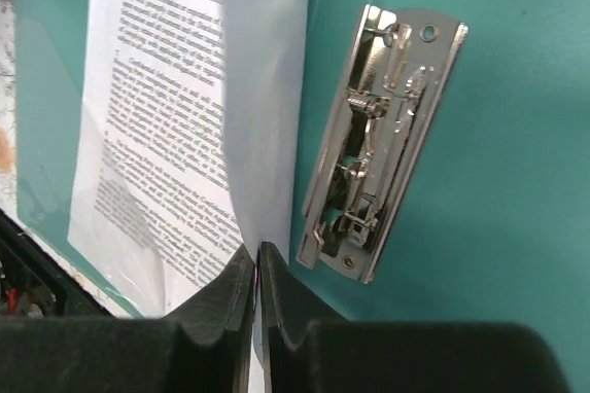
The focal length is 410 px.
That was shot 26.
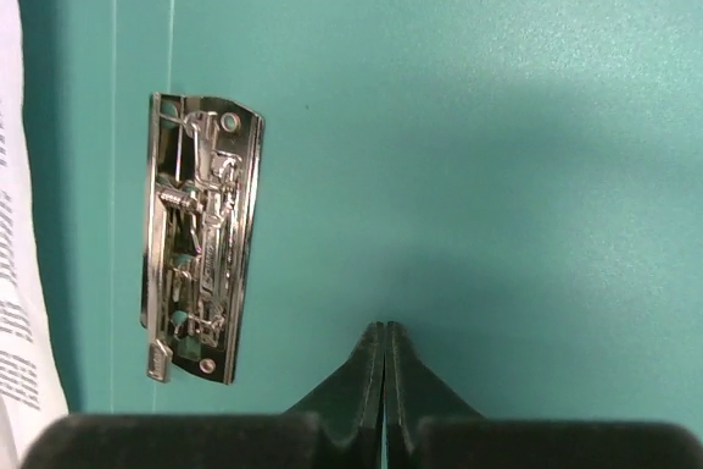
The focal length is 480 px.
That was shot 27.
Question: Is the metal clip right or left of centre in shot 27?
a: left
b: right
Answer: a

